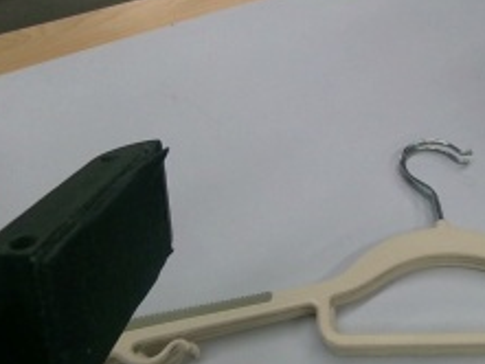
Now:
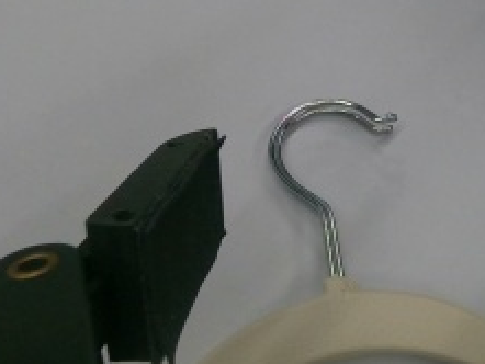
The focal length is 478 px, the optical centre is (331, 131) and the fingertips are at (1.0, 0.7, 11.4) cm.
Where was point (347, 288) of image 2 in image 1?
[448, 226]
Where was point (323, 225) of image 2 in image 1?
[431, 203]
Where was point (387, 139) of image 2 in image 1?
[466, 166]
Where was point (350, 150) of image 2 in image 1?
[444, 168]
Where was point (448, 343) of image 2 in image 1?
out of view
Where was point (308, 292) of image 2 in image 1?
[424, 231]
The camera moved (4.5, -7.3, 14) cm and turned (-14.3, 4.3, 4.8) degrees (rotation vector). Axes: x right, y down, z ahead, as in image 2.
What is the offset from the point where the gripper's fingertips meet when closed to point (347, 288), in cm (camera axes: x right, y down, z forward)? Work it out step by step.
In image 1: (448, 226)
Lens distortion: small
Without the rotation = (448, 226) rotated by (14.3, -4.3, -4.8) degrees = (411, 97)
Shift in y = 97 - 288 = -191 px
Pixels from centre = 97 - 131 = -34 px
Depth = (focal length · move down - pixels from centre · move ahead) / shift = (478 · (-7.3) - (-34) · 14) / (-191) = (-3489.4 - (-476)) / (-191) = -3013.4 / (-191) = 15.8 cm
Right of the camera = (x - centre x) · depth / focal length = (347 - 331) · 15.8 / 478 = 0.5 cm
Down from the camera = (y - centre y) · depth / focal length = (288 - 131) · 15.8 / 478 = 5.2 cm
Offset = (right, down, depth) - fingertips = (0.5, 5.2, 15.8) - (1.0, 0.7, 11.4) = (-0.5, 4.5, 4.4) cm
Between the fingers? no
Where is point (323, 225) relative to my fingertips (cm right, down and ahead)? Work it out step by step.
In image 1: (431, 203)
Lens distortion: small
Without the rotation = (431, 203) rotated by (14.3, -4.3, -4.8) degrees = (394, 76)
Shift in y = 76 - 225 = -149 px
Pixels from centre = 76 - 131 = -55 px
Depth = (focal length · move down - pixels from centre · move ahead) / shift = (478 · (-7.3) - (-55) · 14) / (-149) = (-3489.4 - (-770)) / (-149) = -2719.4 / (-149) = 18.3 cm
Right of the camera = (x - centre x) · depth / focal length = (323 - 331) · 18.3 / 478 = -0.3 cm
Down from the camera = (y - centre y) · depth / focal length = (225 - 131) · 18.3 / 478 = 3.6 cm
Offset = (right, down, depth) - fingertips = (-0.3, 3.6, 18.3) - (1.0, 0.7, 11.4) = (-1.3, 2.9, 6.9) cm
Between the fingers? no
